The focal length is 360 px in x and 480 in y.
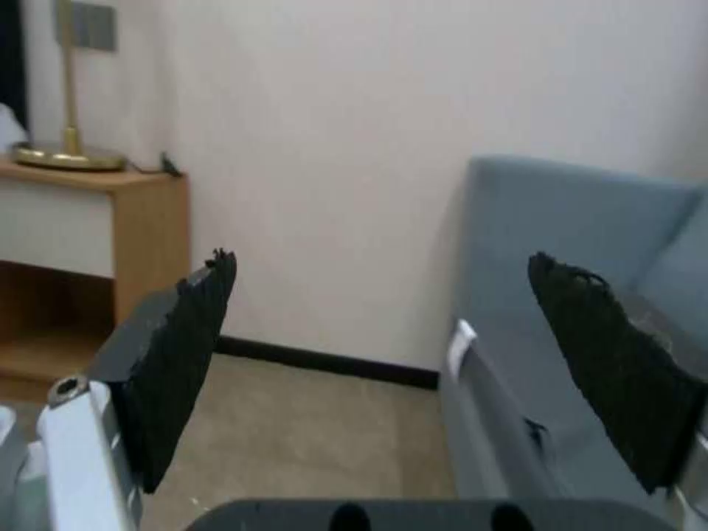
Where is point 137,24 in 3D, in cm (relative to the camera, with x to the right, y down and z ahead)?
(-63.4, -53.0, 104.4)

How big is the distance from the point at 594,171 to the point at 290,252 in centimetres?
83.9

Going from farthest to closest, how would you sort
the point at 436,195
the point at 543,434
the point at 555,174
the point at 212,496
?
the point at 436,195
the point at 555,174
the point at 212,496
the point at 543,434

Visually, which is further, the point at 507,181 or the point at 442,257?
the point at 442,257

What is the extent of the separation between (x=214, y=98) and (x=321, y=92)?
0.32 m

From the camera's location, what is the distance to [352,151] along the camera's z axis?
1.06m

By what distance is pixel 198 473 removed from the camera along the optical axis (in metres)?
0.77

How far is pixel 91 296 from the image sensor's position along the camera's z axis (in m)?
1.14

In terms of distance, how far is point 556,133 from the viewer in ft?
3.29

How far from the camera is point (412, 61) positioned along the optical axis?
39.49 inches

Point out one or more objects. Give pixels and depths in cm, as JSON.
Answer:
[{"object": "nightstand", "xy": [88, 222], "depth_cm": 78.8}, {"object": "sofa", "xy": [582, 244], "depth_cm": 88.6}]

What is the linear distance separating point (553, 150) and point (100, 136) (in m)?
1.35

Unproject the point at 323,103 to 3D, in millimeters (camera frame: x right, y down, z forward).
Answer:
(-90, -354, 1041)

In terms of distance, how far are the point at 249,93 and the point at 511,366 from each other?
2.900 feet

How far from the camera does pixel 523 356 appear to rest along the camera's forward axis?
0.66 m

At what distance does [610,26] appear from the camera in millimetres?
944

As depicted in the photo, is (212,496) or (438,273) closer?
(212,496)

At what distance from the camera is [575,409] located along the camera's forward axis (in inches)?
20.28
